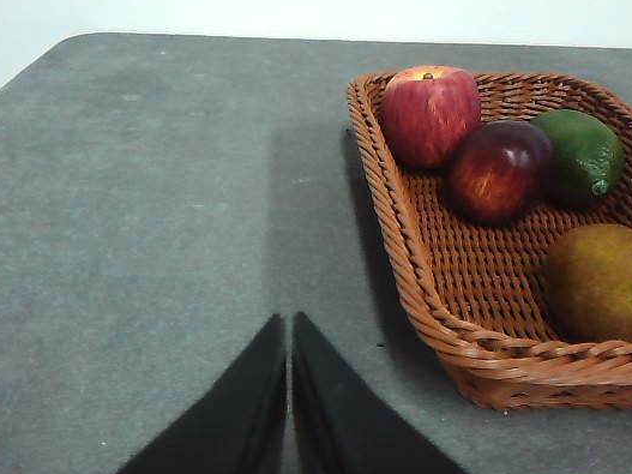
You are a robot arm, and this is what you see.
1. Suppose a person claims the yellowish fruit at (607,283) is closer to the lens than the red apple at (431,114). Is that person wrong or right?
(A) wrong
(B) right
(B) right
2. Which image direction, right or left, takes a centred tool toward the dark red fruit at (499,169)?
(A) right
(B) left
(A) right
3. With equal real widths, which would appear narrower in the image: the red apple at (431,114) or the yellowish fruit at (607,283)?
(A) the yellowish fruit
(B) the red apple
(B) the red apple
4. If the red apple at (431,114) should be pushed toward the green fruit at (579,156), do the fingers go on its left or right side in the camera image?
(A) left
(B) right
(A) left
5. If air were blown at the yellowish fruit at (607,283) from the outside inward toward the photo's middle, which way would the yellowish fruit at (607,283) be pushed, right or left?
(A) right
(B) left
(B) left
